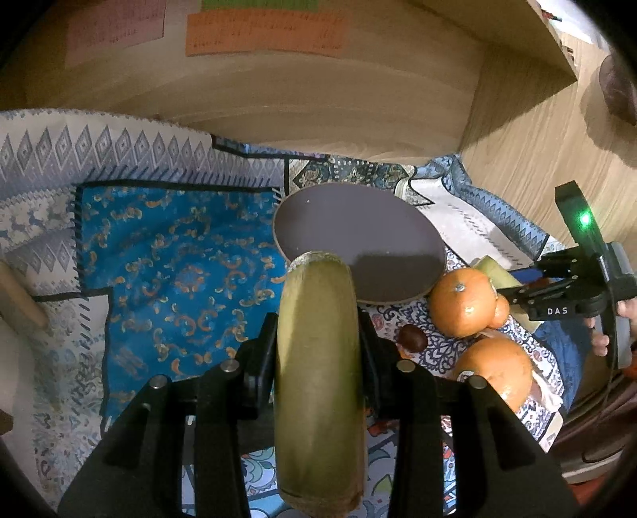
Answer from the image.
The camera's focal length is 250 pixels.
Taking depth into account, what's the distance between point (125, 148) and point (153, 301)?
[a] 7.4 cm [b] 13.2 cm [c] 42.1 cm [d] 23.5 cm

b

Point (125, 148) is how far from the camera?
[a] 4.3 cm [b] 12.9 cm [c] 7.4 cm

b

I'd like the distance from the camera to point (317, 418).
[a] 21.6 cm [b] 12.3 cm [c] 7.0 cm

c

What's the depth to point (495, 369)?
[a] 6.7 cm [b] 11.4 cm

b

